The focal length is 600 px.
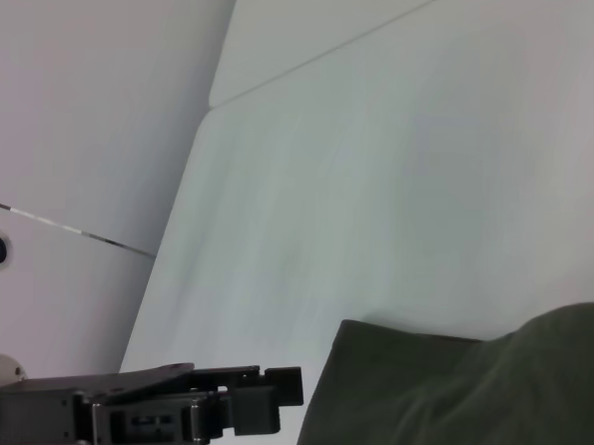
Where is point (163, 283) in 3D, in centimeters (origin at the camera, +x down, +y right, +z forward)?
(7.4, -16.0, 72.3)

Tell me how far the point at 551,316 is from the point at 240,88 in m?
0.542

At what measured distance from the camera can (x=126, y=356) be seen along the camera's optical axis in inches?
29.22

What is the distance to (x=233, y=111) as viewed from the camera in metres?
0.734

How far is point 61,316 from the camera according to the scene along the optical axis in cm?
77.2

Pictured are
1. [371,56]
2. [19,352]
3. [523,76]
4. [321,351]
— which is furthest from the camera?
[19,352]

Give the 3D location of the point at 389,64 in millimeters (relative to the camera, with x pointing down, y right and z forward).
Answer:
(-126, 74, 486)

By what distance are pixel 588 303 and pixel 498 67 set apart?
0.175m

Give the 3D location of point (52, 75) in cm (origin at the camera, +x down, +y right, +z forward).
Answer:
(-18.4, -30.6, 76.5)

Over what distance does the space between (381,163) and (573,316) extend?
210 millimetres

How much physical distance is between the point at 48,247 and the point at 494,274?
60.8 cm

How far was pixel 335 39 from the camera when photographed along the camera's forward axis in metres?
0.579

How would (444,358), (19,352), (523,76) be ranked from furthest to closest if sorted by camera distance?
(19,352) → (523,76) → (444,358)

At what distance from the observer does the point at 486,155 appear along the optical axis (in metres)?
0.366

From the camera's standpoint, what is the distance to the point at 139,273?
82.9 centimetres

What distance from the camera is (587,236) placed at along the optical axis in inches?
11.54

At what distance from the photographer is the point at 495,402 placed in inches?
10.77

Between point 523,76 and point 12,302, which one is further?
point 12,302

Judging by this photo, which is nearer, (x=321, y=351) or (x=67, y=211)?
(x=321, y=351)

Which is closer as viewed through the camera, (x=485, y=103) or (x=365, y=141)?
(x=485, y=103)

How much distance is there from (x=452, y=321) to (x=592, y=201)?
0.097 m

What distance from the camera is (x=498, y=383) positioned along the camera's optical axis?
0.278 metres

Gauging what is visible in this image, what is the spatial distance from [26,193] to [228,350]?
14.92 inches
